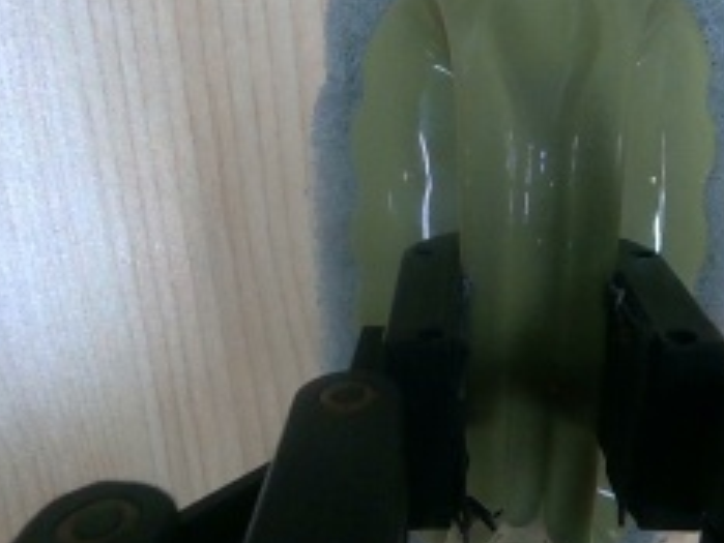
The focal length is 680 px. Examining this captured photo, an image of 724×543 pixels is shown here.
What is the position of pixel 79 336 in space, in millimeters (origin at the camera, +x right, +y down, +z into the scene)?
(-72, 17, 187)

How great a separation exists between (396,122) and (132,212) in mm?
103

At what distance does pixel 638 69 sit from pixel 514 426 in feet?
0.177

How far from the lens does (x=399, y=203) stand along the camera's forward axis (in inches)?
4.25

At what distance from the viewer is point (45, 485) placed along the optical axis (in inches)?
7.58

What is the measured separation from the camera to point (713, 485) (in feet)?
0.239

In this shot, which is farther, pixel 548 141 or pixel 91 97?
pixel 91 97

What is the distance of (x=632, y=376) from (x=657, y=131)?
42mm

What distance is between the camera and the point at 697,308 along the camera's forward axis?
7.7 cm

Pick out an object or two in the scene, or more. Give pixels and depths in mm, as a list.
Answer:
- oval scrubber (532, 203): 88 mm
- wooden desk (35, 203): 179 mm

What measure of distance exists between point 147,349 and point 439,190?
11.6 cm

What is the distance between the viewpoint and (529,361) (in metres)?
0.091

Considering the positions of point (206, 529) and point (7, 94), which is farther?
point (7, 94)

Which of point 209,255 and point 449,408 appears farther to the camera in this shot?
point 209,255

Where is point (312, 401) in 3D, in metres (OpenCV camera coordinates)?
(-0.005, 0.014, 0.073)

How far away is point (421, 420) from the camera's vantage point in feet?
0.255

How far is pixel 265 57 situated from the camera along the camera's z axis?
0.182 meters

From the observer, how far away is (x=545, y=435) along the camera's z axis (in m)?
0.092
